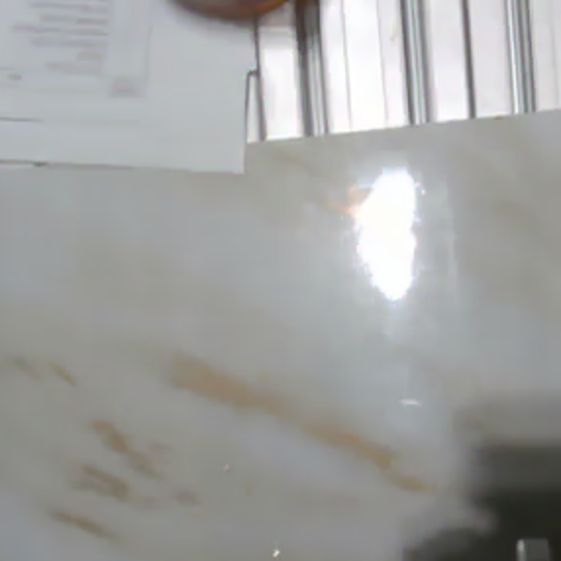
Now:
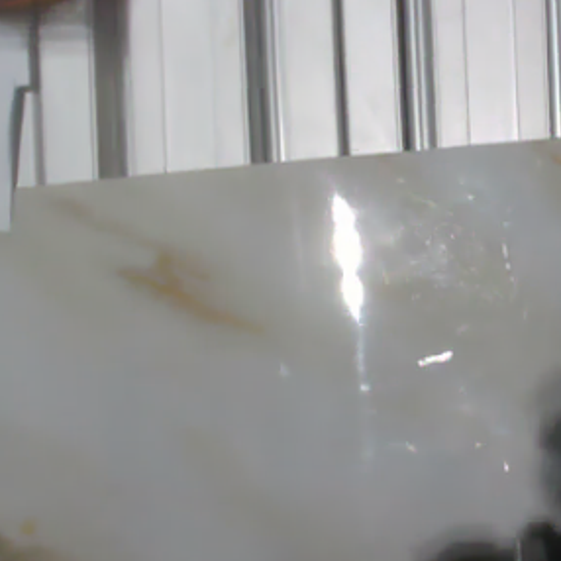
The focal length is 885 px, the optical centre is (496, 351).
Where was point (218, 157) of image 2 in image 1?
[387, 121]
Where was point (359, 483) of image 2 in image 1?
[485, 366]
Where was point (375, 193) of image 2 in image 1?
[495, 145]
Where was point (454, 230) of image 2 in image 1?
[556, 175]
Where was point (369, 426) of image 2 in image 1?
[492, 324]
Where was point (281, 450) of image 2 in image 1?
[427, 341]
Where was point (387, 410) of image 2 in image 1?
[506, 312]
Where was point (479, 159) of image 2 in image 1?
out of view
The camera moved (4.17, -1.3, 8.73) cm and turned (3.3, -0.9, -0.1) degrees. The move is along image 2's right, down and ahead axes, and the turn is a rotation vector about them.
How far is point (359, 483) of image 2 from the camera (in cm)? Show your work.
In image 1: (485, 366)
Lens distortion: small
Corrected for the turn = (485, 366) rotated by (-3.3, 0.9, 0.1) degrees = (499, 417)
Parallax in x = 499 − 359 = 140 px
Pixels from centre = 499 − 496 = 3 px
Depth = (focal length × move right − pixels from centre × move ahead) ÷ parallax = (885 × 4.17 − 3 × 8.73) ÷ 140 = (3690.45 − 26.19) ÷ 140 = 3664.26 ÷ 140 = 26.2 cm
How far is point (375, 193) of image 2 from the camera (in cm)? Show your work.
In image 1: (495, 145)
Lens distortion: small
Corrected for the turn = (495, 145) rotated by (-3.3, 0.9, 0.1) degrees = (509, 198)
Parallax in x = 509 − 375 = 134 px
Pixels from centre = 509 − 496 = 13 px
Depth = (focal length × move right − pixels from centre × move ahead) ÷ parallax = (885 × 4.17 − 13 × 8.73) ÷ 134 = (3690.45 − 113.49) ÷ 134 = 3576.96 ÷ 134 = 26.7 cm
